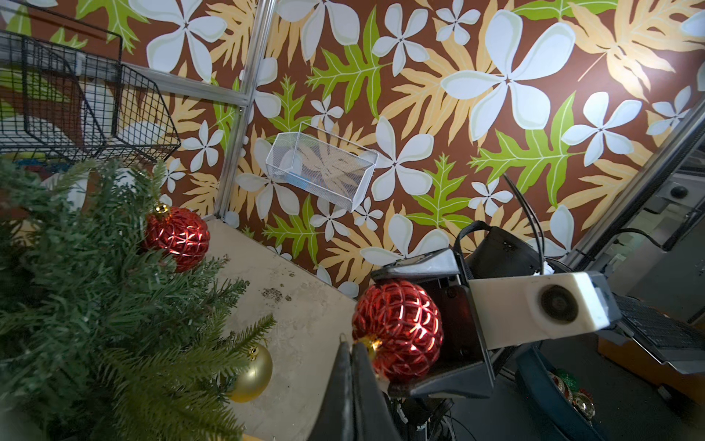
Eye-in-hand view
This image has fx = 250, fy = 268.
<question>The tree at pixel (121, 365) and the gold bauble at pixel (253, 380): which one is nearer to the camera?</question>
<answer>the tree</answer>
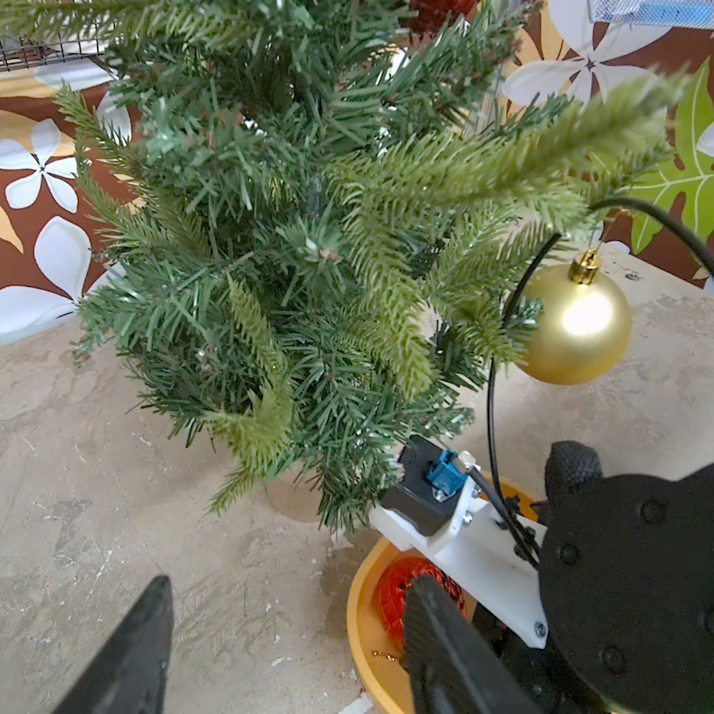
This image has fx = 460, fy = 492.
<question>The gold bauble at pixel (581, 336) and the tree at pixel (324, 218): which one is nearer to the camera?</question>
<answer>the tree</answer>
